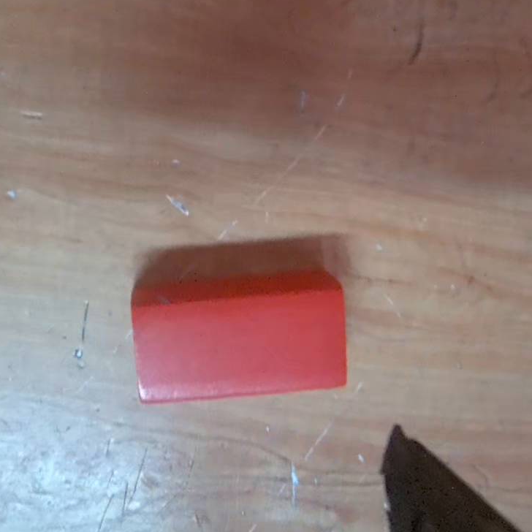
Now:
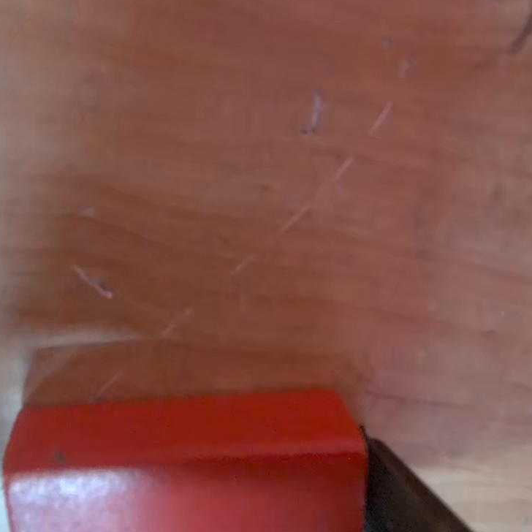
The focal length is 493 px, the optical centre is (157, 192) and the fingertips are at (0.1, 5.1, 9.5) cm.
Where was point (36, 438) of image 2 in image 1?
[145, 299]
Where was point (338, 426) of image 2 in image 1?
[327, 284]
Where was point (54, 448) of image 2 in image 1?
[158, 298]
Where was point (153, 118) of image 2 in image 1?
[212, 106]
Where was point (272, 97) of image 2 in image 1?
[277, 93]
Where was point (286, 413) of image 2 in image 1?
[296, 279]
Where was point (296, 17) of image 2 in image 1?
[288, 49]
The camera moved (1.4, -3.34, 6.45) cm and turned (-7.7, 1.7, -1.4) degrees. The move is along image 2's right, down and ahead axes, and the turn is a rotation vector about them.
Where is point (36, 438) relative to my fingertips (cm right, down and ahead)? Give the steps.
Match in image 1: (145, 299)
Lens distortion: small
Without the rotation = (145, 299) rotated by (7.7, -1.7, 1.4) degrees = (129, 231)
Shift in y = 231 - 438 = -207 px
Pixels from centre = 231 - 192 = 39 px
Depth = (focal length * move down - pixels from centre * move ahead) / shift = (493 * (-3.34) - 39 * 6.45) / (-207) = (-1646.62 - 251.55) / (-207) = -1898.17 / (-207) = 9.2 cm
Right of the camera: about -2.3 cm
Down from the camera: about 4.3 cm
From the fingertips = (right, down, depth) - fingertips = (-2.3, 4.3, 9.2) - (0.1, 5.1, 9.5) = (-2.4, -0.8, -0.3) cm
Between the fingers? maybe
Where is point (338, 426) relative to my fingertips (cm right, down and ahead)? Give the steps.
Match in image 1: (327, 284)
Lens distortion: small
Without the rotation = (327, 284) rotated by (7.7, -1.7, 1.4) degrees = (307, 220)
Shift in y = 220 - 426 = -206 px
Pixels from centre = 220 - 192 = 28 px
Depth = (focal length * move down - pixels from centre * move ahead) / shift = (493 * (-3.34) - 28 * 6.45) / (-206) = (-1646.62 - 180.6) / (-206) = -1827.22 / (-206) = 8.9 cm
Right of the camera: about 3.3 cm
Down from the camera: about 3.9 cm
From the fingertips = (right, down, depth) - fingertips = (3.3, 3.9, 8.9) - (0.1, 5.1, 9.5) = (3.2, -1.2, -0.6) cm
Between the fingers? maybe
